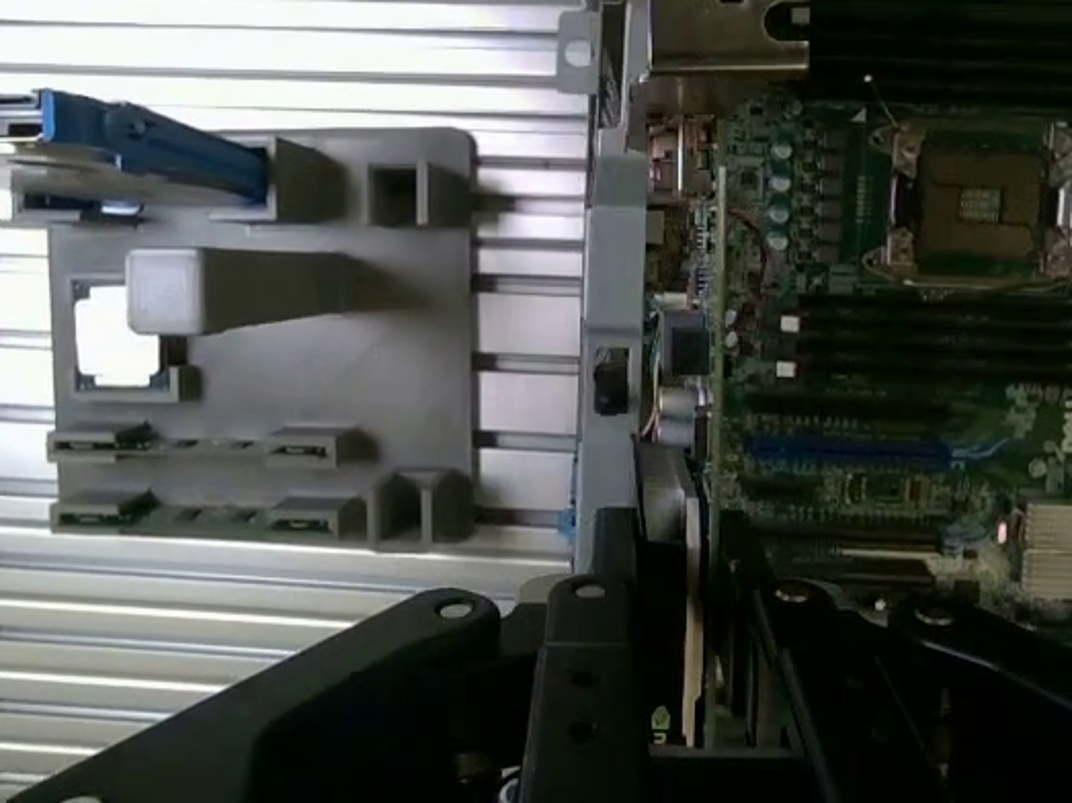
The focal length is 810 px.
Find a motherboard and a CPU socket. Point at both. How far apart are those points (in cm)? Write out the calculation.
Motherboard: pixel (988, 316), depth ~ 36.6 cm
CPU socket: pixel (978, 199), depth ~ 36.4 cm
Difference across the image ~ 5.3 cm
Depth difference = 36.6 - 36.4 = 0.2 cm
Total distance = sqrt(difference across the image**2 + depth difference**2) = sqrt(5.3**2 + 0.2**2) = 5.3 cm
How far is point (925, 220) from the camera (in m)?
0.37
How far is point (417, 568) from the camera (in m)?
0.41
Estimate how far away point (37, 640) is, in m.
0.43
